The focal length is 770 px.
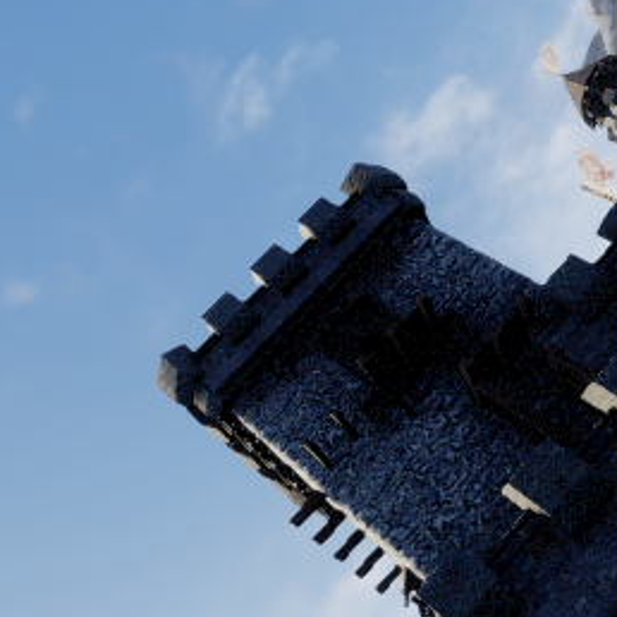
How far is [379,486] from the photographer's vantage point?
23026mm

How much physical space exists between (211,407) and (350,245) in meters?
7.69

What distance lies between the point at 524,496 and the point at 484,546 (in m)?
6.03

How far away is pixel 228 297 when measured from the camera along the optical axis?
95.3 feet

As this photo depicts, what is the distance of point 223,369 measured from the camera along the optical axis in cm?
2779

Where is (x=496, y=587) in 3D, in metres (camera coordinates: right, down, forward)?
(3.74, 5.58, 14.33)

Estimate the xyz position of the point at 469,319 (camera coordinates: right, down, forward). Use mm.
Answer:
(5483, 410, 25261)

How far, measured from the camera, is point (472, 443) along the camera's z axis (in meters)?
22.5

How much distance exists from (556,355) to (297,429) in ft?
30.5

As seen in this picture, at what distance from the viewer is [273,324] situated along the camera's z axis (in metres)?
28.1

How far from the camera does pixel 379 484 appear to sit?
2308 centimetres

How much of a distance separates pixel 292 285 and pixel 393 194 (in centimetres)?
511

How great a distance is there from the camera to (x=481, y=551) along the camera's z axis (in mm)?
20420

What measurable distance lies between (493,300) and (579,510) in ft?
38.0

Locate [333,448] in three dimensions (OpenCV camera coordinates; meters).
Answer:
(0.90, 4.57, 24.54)

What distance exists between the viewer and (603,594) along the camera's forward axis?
13.8 meters

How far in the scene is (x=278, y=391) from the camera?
2685 centimetres

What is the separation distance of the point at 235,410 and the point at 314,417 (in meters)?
3.17
